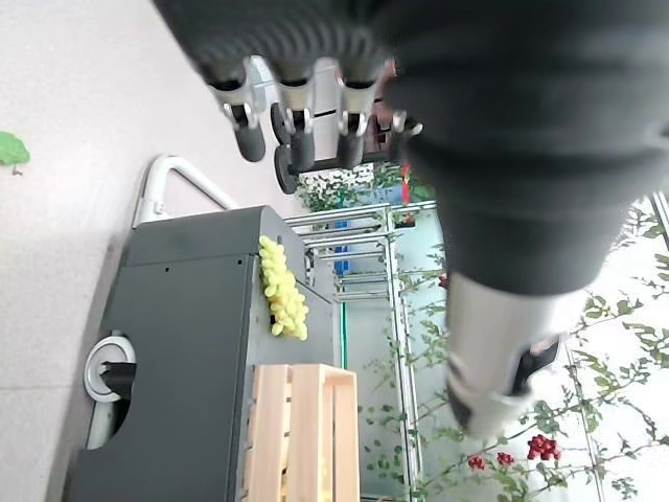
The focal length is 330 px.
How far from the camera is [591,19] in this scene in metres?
0.046

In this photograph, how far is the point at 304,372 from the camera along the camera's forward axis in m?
0.608

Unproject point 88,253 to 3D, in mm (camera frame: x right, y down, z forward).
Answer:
(-550, -35, 712)

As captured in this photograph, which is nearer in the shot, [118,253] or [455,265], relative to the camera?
[455,265]

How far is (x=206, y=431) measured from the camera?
1.848ft

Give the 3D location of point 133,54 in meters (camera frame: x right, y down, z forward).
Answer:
(-0.573, -0.591, 0.898)

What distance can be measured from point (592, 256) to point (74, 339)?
84.4 centimetres

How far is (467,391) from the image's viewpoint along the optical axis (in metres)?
0.097

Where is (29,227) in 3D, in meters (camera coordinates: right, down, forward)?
(-0.591, -0.081, 0.618)

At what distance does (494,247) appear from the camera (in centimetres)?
7.2

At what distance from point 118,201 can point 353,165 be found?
83.2cm

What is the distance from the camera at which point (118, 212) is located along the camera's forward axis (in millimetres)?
795

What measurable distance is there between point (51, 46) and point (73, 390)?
2.382 ft

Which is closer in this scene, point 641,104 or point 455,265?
point 641,104

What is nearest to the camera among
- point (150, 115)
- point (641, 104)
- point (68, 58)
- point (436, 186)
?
point (641, 104)

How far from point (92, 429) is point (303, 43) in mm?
837

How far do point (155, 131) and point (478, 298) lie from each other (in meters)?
1.108

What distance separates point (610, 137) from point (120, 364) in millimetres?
809

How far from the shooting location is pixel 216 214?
741 millimetres

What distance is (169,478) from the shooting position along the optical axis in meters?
0.554

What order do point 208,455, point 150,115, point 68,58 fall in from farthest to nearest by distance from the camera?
point 150,115, point 68,58, point 208,455

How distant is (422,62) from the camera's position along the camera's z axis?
0.061 m
